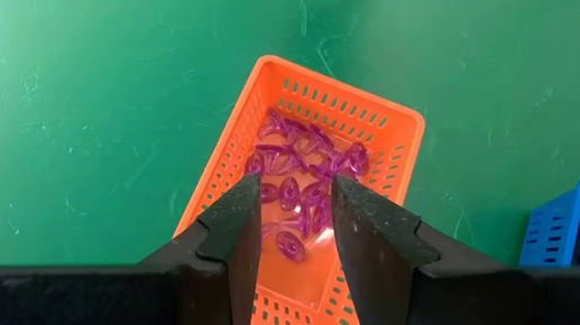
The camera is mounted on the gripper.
The orange tray located at (320,174): left or right of the hand?
A: right
B: left
-> A
What's the along-axis gap between the gripper tips and the orange tray located at (320,174)?
A: 8.2 centimetres
B: 14.4 centimetres
C: 4.7 centimetres
-> B
